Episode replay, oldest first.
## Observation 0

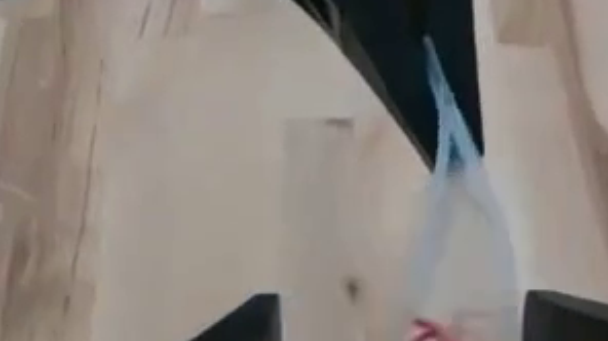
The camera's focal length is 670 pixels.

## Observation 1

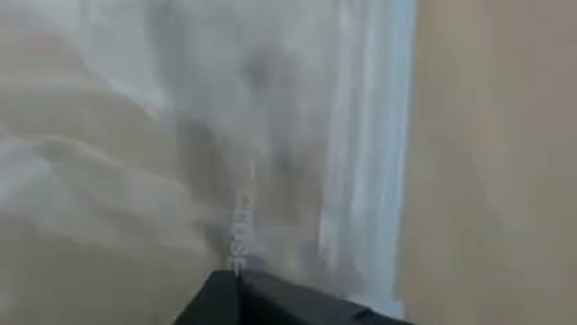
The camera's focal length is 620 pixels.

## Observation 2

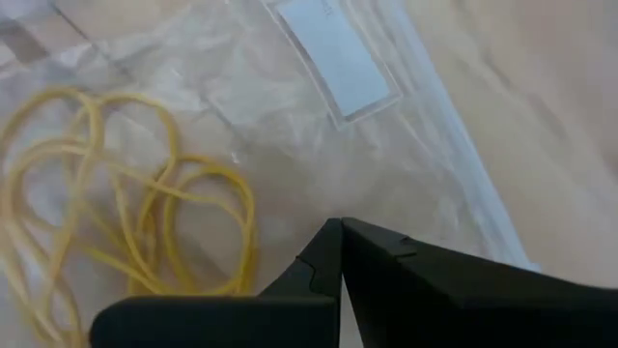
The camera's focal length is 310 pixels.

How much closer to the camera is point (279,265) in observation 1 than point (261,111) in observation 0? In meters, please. 0.268
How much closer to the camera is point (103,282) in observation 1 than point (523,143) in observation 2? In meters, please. 0.024
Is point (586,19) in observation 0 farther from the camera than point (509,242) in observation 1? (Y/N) Y
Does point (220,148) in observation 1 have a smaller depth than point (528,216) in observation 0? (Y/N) Y
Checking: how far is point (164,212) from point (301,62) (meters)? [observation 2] 0.070
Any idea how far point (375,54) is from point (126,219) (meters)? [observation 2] 0.104
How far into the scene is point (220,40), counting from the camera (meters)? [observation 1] 0.110
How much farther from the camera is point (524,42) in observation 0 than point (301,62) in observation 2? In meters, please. 0.281
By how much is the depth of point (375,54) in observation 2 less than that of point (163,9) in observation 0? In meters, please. 0.294
